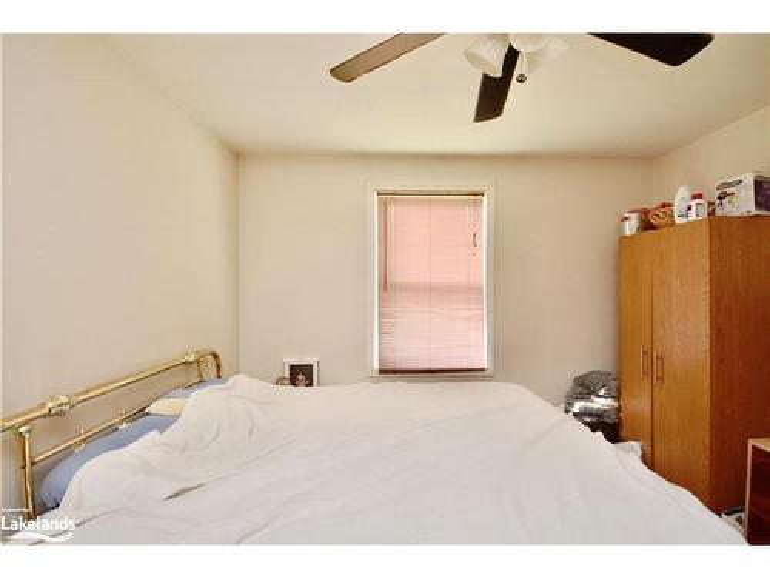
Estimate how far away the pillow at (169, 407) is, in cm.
145.8
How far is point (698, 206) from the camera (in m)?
2.00
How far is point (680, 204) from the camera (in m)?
2.10
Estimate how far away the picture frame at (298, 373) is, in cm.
276.0
